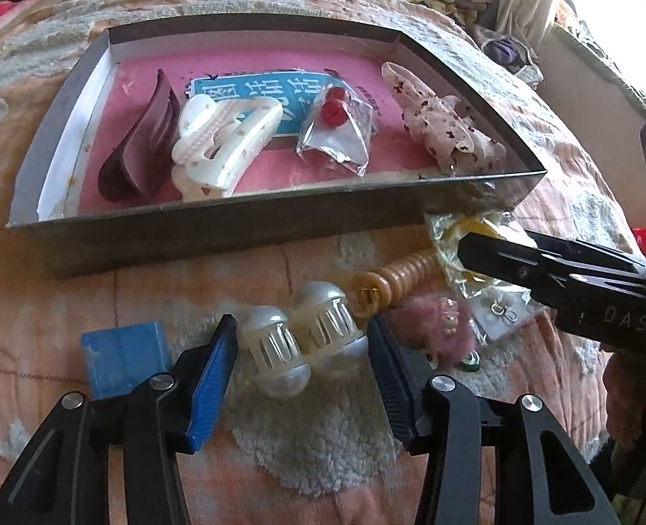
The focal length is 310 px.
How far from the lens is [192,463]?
0.090 m

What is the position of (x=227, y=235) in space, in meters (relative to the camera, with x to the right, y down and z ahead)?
(-0.038, -0.011, 0.120)

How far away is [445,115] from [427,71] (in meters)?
0.142

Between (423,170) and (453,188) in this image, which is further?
(423,170)

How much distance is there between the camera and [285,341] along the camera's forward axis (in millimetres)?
102

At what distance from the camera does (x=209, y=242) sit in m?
0.121

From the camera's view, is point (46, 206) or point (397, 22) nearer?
point (46, 206)

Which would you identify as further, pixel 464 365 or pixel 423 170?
pixel 423 170

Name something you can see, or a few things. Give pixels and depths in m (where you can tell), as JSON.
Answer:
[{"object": "pink fluffy charm", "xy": [439, 330], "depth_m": 0.117}, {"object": "blue block", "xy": [123, 356], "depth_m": 0.081}, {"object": "bedspread", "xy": [342, 438], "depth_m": 0.110}, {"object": "coiled tan hair tie", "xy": [397, 273]}, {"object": "pearl hair clip", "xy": [301, 345], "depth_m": 0.104}, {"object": "maroon clip", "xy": [144, 147], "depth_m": 0.117}]

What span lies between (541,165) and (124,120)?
0.945ft

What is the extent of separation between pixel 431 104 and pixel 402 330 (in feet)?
0.429

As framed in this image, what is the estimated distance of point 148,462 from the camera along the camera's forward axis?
5.0cm

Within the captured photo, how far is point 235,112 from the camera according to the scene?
138mm

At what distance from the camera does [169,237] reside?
0.109m

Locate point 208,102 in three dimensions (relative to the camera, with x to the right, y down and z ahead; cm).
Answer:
(-5.5, -7.8, 13.1)

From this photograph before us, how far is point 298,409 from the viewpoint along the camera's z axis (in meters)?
0.112

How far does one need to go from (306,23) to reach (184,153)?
0.223 meters

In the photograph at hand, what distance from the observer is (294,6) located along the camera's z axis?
367 millimetres
